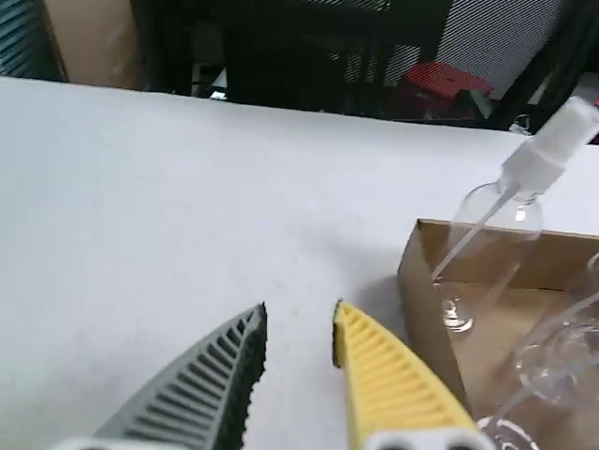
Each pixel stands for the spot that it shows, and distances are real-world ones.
What distance separates the spot at x=254, y=141 from the spot at x=472, y=140?
Estimated: 21.2 centimeters.
What distance separates the spot at x=496, y=394 from the spot at x=54, y=224?
Estimated: 28.0 centimeters.
What distance separates the spot at x=176, y=311 from the spot at x=196, y=262?
Estimated: 3.7 centimeters.
I want to know how far the spot at x=176, y=311 is from the camera.
It's about 24.1 centimeters away.
Which is the more faraway one, the spot at x=562, y=33 or the spot at x=54, y=224?
I think the spot at x=562, y=33.
